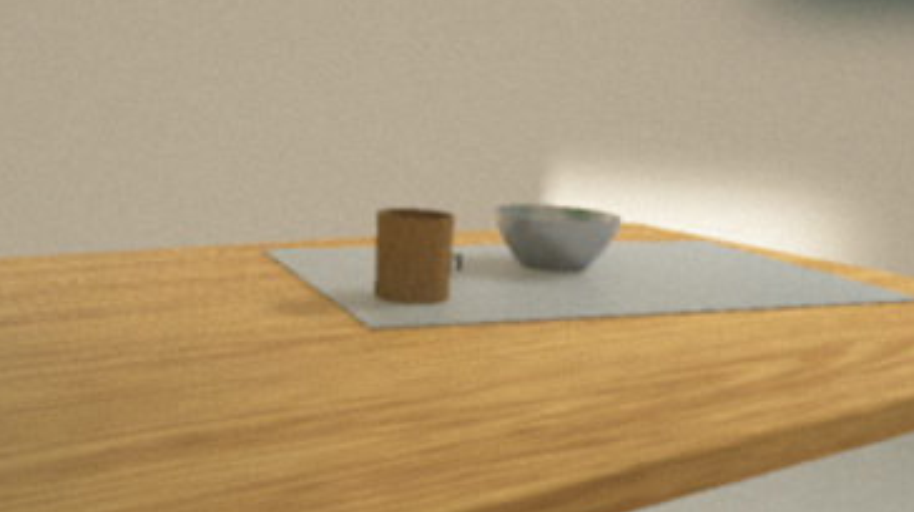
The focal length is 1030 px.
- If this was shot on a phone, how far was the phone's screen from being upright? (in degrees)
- 10 deg
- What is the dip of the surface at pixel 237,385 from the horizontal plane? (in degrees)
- 0 deg
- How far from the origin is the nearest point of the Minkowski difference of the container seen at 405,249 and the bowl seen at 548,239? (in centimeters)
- 13.2 cm
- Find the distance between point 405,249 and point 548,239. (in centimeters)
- 20.4 cm
